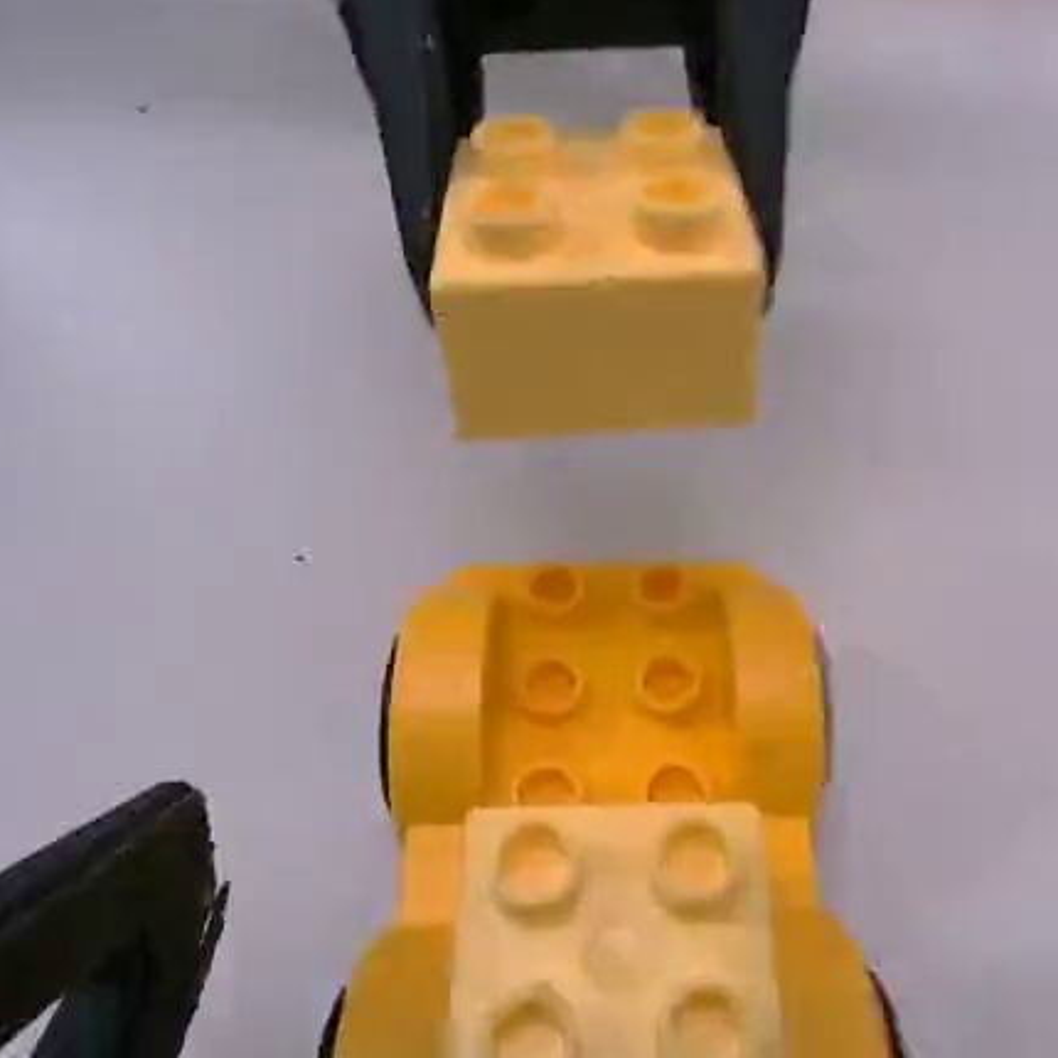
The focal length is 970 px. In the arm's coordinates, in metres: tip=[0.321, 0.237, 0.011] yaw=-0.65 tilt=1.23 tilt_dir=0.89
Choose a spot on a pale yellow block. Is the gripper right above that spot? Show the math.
Pale yellow block: at (613, 926)
Where the gripper would land: (670, 872)
Error right in the picture ≈ -0.006 m
Error up in the picture ≈ -0.005 m
Picture right, in the arm's axes = (cos(yaw), sin(yaw)) = (cos(-0.65), sin(-0.65)) = (0.796, -0.605)
Picture up, in the arm's axes = (-sin(yaw), cos(yaw)) = (0.605, 0.796)
Move = error right * picture right + error up * picture up = -0.006 * (0.796, -0.605) + (-0.005) * (0.605, 0.796) = (-0.008, 0.000) m
New position = tip + move = (0.321, 0.237) + (-0.008, 0.000) = (0.313, 0.237) m
Distance to move = sqrt((-0.008)^2 + 0.000^2) = 0.008 m
Lined up (within 0.02 m)? 0.008 < 0.02, so yes
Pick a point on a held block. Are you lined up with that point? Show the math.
Held block: at (599, 348)
Where the gripper would land: (670, 872)
Error right in the picture ≈ -0.009 m
Error up in the picture ≈ 0.037 m
Picture right, in the arm's axes = (cos(yaw), sin(yaw)) = (cos(-0.65), sin(-0.65)) = (0.796, -0.605)
Picture up, in the arm's axes = (-sin(yaw), cos(yaw)) = (0.605, 0.796)
Move = error right * picture right + error up * picture up = -0.009 * (0.796, -0.605) + 0.037 * (0.605, 0.796) = (0.015, 0.035) m
New position = tip + move = (0.321, 0.237) + (0.015, 0.035) = (0.336, 0.272) m
Distance to move = sqrt(0.015^2 + 0.035^2) = 0.038 m
Lined up (within 0.02 m)? 0.038 >= 0.02, so no
